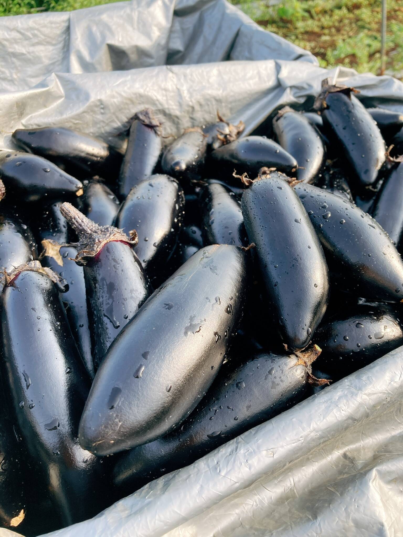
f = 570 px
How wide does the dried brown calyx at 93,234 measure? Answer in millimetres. 37 mm
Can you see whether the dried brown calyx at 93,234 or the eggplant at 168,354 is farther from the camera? The dried brown calyx
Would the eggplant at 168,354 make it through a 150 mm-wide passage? Yes
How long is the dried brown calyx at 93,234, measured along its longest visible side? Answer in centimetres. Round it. 7 cm
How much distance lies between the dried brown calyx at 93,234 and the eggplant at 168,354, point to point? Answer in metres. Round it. 0.16 m
